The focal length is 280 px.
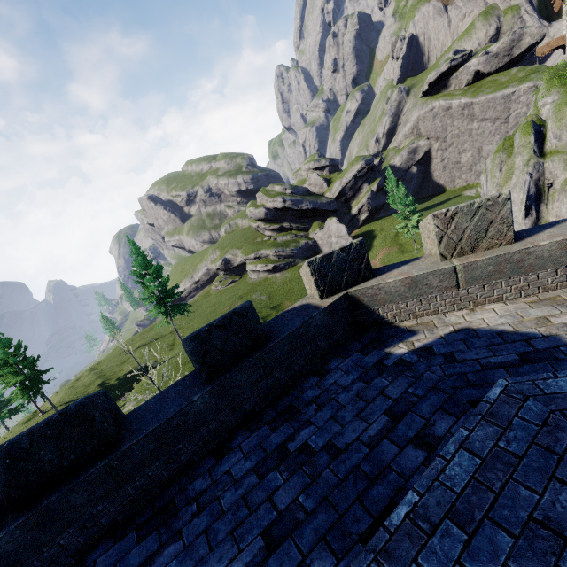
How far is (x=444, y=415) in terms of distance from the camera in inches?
157

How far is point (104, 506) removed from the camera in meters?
4.09

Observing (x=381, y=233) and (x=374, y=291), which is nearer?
(x=374, y=291)

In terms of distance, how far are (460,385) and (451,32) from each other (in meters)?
94.9

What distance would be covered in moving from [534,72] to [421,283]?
215 feet

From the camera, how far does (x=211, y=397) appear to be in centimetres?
478

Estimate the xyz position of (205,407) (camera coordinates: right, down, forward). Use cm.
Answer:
(-131, 207, 474)

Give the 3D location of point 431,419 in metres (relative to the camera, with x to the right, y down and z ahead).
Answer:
(2.08, 1.92, 4.00)

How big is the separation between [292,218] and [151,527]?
58550mm

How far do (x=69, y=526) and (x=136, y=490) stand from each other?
33.1 inches

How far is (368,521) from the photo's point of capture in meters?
3.19

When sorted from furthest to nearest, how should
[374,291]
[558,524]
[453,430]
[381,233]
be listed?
[381,233], [374,291], [453,430], [558,524]

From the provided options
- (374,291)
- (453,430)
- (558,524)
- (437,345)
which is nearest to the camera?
(558,524)

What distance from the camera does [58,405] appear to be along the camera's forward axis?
3762 cm

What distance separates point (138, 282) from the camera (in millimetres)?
33250

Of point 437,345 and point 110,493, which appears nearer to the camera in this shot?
point 110,493

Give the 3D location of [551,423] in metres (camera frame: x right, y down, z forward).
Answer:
(2.32, 1.22, 2.46)

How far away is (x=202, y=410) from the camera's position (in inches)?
186

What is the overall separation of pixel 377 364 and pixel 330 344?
3.62 ft

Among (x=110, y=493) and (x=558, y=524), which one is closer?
(x=558, y=524)

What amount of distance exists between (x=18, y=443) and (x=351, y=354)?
5.39 metres

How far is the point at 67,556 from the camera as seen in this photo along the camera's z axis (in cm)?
391

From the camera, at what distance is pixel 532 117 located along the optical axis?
23.9 meters
